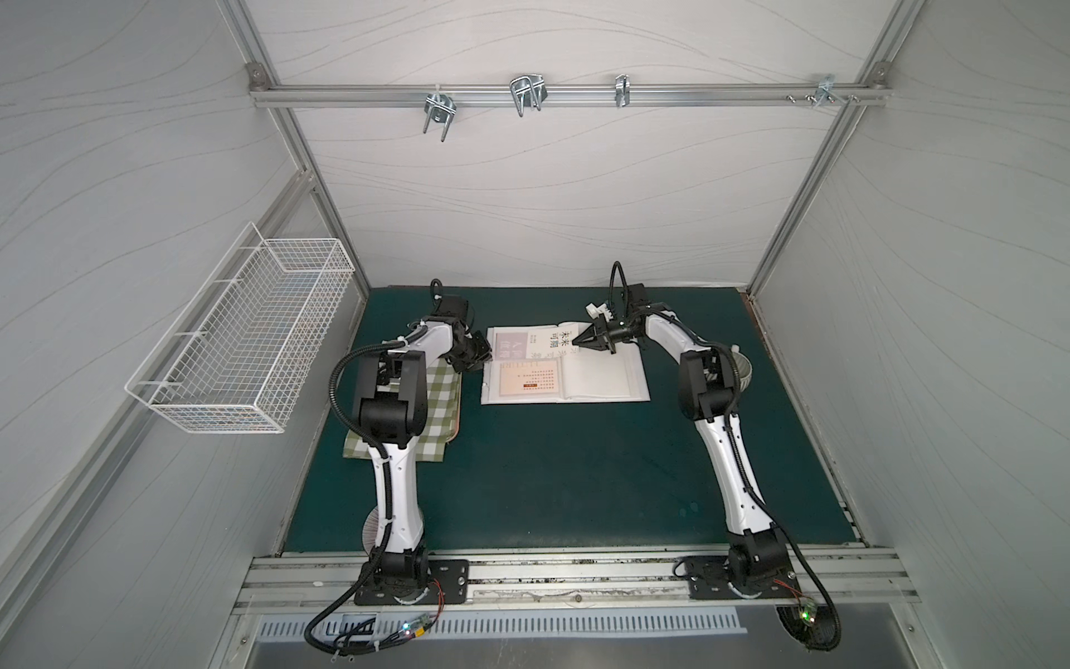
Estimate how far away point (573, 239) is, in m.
1.149
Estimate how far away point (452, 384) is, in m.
1.016
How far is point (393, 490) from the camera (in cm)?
61.4
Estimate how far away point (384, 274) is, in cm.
121.4
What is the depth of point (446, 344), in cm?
78.2
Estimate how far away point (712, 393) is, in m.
0.737
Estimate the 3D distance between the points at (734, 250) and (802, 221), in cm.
17.4
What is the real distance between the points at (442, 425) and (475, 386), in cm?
12.1
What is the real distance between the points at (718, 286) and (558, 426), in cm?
70.9
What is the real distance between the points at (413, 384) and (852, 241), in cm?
94.5
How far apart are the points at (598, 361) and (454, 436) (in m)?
0.399
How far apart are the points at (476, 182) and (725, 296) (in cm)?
79.1
